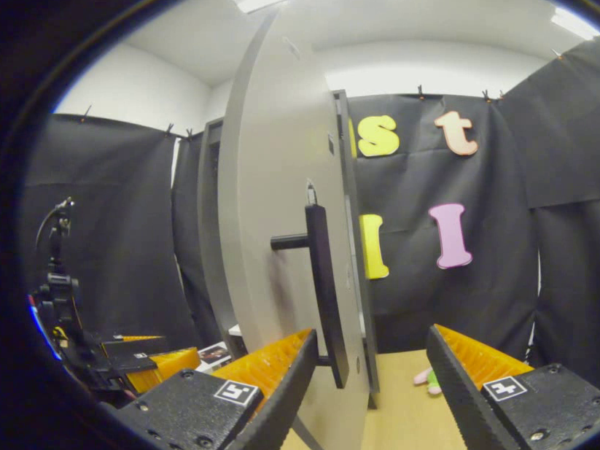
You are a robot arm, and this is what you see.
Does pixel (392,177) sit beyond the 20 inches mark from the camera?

yes

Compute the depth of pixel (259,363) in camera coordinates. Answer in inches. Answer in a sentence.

I'd say 4.0 inches.

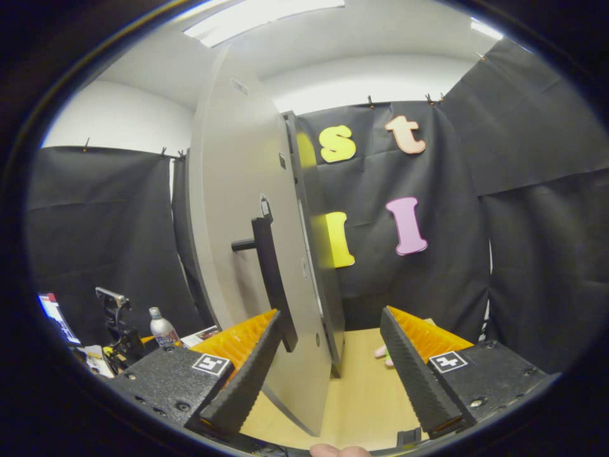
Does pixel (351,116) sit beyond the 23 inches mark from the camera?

yes

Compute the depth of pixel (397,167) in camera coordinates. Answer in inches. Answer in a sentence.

I'd say 36.8 inches.

